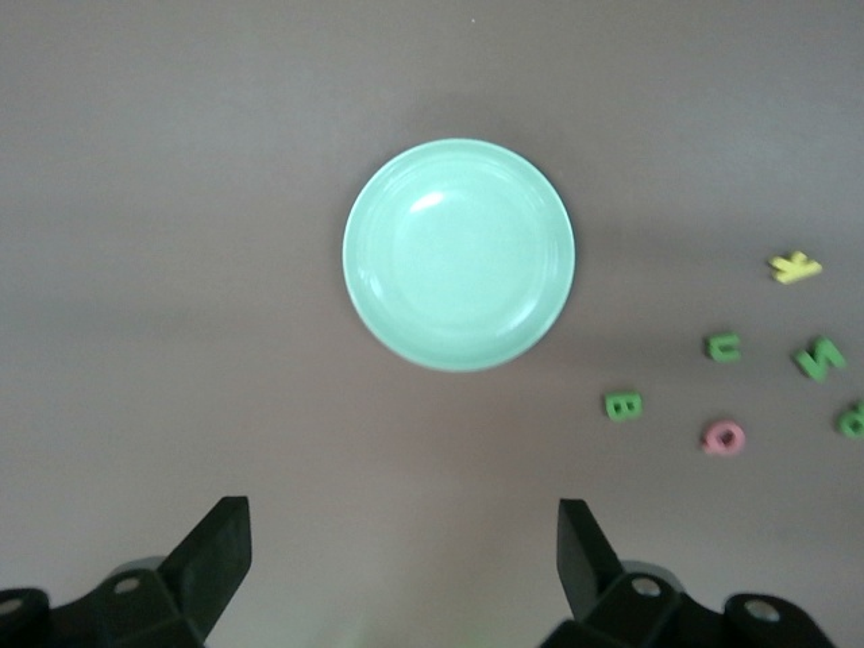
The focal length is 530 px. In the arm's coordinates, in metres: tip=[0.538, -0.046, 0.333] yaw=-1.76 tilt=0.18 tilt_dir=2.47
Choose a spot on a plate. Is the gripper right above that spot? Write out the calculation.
Plate: pixel (461, 249)
Spot straight below the gripper: (454, 308)
Gap right in the image: about 0.006 m
Gap up in the image: about 0.054 m
Image right, in the arm's axes = (cos(yaw), sin(yaw)) = (cos(-1.76), sin(-1.76)) = (-0.188, -0.982)
Image up, in the arm's axes = (-sin(yaw), cos(yaw)) = (0.982, -0.188)
Move = gap right * image right + gap up * image up = 0.006 * (-0.188, -0.982) + 0.054 * (0.982, -0.188) = (0.052, -0.016) m
Target = tip + move = (0.538, -0.046) + (0.052, -0.016) = (0.590, -0.062) m
Distance to move = sqrt(0.052^2 + (-0.016)^2) = 0.054 m
Lined up (within 0.02 m)? 0.054 >= 0.02, so no
